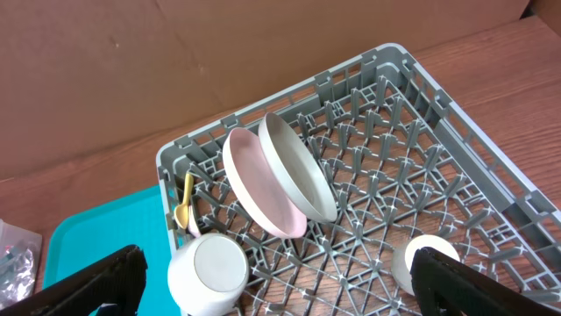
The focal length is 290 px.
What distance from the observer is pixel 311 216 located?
1.177 feet

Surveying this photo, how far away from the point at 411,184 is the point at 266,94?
14.11 inches

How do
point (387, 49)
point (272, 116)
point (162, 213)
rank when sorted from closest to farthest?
point (272, 116) < point (387, 49) < point (162, 213)

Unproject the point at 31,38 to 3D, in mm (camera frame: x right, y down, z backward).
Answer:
(-388, -186, -445)

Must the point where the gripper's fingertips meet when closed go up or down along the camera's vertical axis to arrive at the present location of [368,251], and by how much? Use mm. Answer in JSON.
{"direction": "down", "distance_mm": 115}

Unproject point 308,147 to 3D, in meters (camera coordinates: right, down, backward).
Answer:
(0.061, -0.019, -0.562)

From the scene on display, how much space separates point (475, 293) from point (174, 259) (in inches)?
15.93

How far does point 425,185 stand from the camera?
0.452 metres

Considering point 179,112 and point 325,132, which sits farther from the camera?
point 179,112

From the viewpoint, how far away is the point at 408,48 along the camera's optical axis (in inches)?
23.98

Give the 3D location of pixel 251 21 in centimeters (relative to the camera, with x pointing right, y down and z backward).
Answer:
(-4.6, -23.3, -49.0)

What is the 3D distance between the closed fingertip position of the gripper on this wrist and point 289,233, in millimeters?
292

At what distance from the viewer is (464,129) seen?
1.445ft

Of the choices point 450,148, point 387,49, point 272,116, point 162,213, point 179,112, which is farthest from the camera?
point 179,112

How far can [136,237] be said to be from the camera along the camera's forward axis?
568mm

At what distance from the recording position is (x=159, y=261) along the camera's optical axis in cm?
53.3

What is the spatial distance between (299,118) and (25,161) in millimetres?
690

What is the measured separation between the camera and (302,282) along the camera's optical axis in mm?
451

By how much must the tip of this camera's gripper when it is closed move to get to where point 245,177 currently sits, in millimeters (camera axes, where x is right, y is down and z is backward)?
(-41, -7, -274)

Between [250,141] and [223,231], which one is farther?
[223,231]

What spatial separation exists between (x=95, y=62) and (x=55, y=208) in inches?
14.90

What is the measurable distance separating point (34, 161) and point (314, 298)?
744 mm

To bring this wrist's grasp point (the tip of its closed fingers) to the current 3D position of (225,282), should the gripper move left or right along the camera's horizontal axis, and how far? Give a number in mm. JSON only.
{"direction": "left", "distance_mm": 72}

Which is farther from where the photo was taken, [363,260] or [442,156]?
[442,156]

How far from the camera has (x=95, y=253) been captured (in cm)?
57.2

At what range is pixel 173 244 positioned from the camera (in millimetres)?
433

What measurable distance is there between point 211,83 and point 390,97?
1.189 feet
